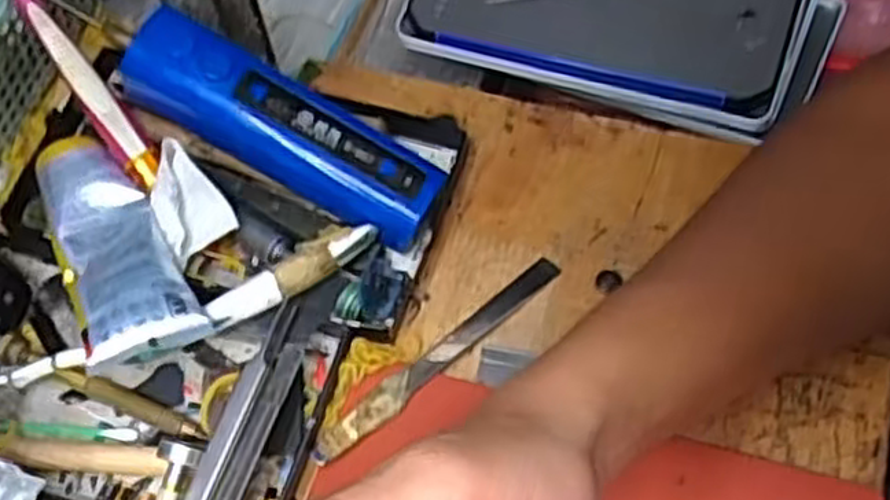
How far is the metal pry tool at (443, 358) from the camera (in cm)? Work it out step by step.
Edge pixels: (316, 458), (552, 260)
Physical size parallel to the image plane ≈ 12.3 cm
Apparent size = √((552 - 316)² + (458 - 260)²) = 308 px
Focal length ≈ 950 px
Depth = focal length × physical size / apparent size = 950 × 12.3 / 308 = 37.9 cm
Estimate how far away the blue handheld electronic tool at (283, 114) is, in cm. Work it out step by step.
Edge pixels: (128, 42), (435, 213)
Physical size parallel to the image plane ≈ 14.1 cm
Apparent size = √((435 - 128)² + (213 - 42)²) = 351 px
Depth = focal length × physical size / apparent size = 950 × 14.1 / 351 = 38.2 cm
